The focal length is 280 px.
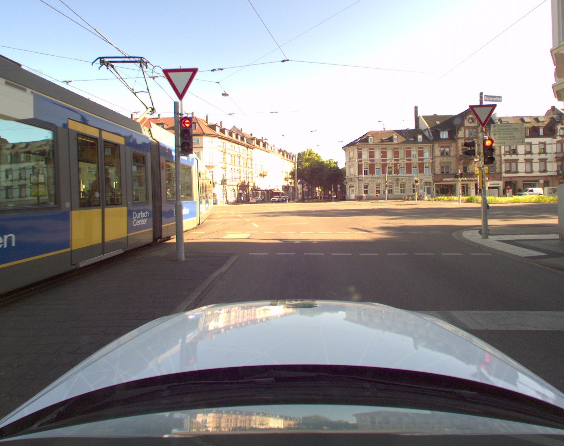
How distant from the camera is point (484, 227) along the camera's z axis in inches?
429

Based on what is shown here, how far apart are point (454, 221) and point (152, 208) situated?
1323 cm

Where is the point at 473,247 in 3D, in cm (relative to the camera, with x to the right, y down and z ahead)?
(533, 64, 782)

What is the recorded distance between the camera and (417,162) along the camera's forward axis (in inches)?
2188

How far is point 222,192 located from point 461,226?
54.0 metres

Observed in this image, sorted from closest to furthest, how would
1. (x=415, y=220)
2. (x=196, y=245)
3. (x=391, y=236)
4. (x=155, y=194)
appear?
(x=155, y=194) → (x=196, y=245) → (x=391, y=236) → (x=415, y=220)

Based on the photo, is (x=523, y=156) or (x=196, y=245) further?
(x=523, y=156)

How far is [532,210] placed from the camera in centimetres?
1899

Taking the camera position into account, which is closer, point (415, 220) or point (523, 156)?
point (415, 220)

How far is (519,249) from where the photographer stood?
280 inches

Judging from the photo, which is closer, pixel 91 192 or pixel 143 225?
pixel 91 192

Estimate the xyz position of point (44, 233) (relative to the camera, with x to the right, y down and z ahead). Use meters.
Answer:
(-3.39, 0.14, 4.18)

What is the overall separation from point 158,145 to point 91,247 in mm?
3568

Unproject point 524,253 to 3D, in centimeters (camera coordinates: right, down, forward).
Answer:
(583, 71, 675)

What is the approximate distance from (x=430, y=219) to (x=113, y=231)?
47.1ft

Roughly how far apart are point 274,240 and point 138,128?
4.94 metres

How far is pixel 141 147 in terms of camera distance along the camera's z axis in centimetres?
672

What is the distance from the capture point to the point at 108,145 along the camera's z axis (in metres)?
5.62

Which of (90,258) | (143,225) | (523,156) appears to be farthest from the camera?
(523,156)

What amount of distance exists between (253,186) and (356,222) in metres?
63.7

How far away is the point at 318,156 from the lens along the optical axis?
68.8 m

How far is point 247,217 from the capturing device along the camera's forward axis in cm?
1815

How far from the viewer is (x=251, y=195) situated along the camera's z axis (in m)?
75.6
